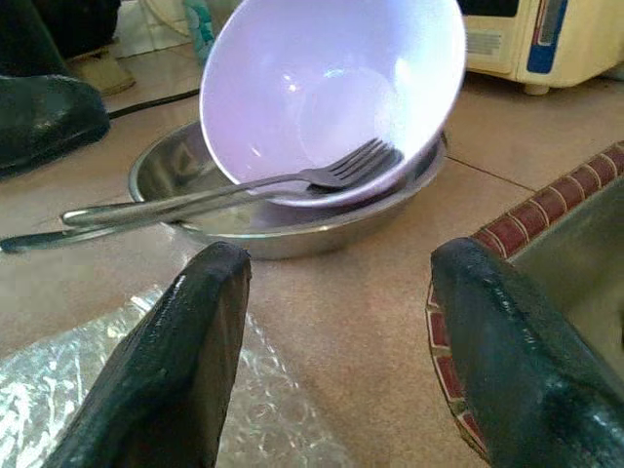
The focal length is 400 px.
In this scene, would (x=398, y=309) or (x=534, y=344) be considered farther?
(x=398, y=309)

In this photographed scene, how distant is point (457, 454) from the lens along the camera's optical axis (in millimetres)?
116

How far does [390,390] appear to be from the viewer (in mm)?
134

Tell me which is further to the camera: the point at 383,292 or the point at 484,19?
the point at 484,19

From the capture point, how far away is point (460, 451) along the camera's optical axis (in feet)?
0.382

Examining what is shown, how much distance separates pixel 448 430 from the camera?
0.122 metres

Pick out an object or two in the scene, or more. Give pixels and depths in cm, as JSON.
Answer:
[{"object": "fork", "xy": [337, 173], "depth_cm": 22.2}]

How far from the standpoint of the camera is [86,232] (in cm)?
15.8

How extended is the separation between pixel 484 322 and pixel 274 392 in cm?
9.0

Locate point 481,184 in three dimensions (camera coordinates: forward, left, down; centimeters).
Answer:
(22.9, -10.0, -2.7)

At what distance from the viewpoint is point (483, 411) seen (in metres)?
0.073

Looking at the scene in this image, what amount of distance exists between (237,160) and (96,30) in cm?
37.6

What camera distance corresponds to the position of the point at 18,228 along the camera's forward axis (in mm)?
257

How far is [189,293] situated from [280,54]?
20.1cm

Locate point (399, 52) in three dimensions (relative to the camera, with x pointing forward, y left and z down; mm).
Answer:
(216, -49, -99)

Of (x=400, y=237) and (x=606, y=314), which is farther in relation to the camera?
(x=606, y=314)

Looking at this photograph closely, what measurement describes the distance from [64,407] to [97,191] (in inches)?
7.27

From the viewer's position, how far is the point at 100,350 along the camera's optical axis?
160 mm
